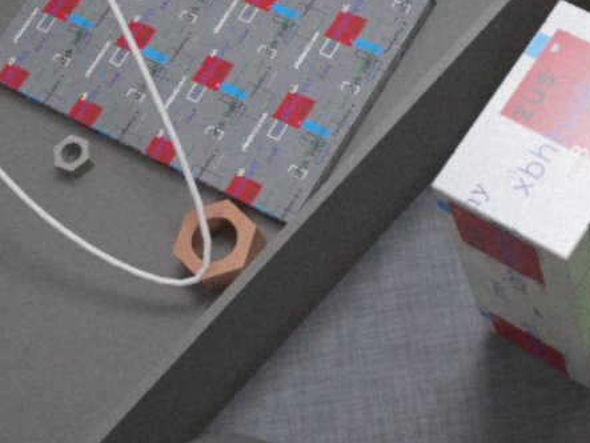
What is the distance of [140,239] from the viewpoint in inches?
29.70

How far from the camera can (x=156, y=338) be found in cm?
72.9

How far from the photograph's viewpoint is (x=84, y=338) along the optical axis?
73.9cm

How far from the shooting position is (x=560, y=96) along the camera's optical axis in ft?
1.792

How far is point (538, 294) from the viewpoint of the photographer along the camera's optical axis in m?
0.582

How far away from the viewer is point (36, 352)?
0.743 metres

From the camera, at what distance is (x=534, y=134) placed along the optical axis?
543 millimetres

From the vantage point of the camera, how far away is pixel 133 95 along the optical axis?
77.9cm

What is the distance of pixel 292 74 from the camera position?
0.759m

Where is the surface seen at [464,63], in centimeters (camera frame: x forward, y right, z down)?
(67.7, 7.9, -7.4)
